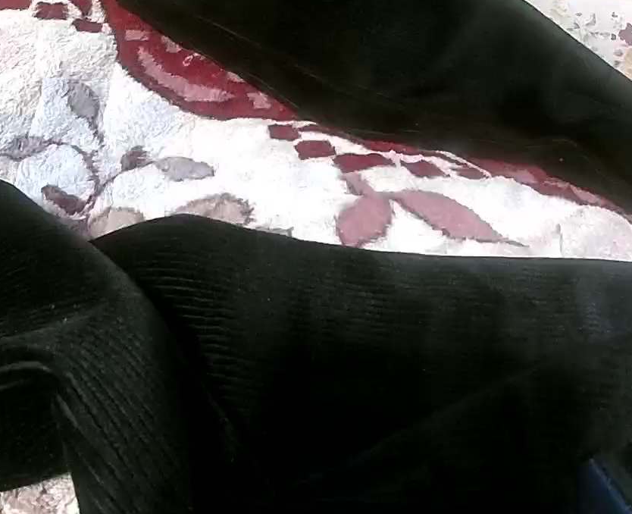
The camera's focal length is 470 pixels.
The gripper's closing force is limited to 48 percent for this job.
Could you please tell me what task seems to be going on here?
It looks like dark clothing or fabric is being handled or arranged on a patterned surface.
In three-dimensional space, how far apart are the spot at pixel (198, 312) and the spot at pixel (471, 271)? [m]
0.08 metres.
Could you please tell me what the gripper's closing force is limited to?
The gripper's closing force is limited to 48 percent.
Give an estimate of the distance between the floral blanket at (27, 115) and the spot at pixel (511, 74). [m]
0.26 metres.
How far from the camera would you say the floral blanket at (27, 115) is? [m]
0.21 metres.
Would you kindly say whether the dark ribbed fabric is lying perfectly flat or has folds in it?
The dark ribbed fabric has folds in it.
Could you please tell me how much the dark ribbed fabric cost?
I can't tell its price from the photo.
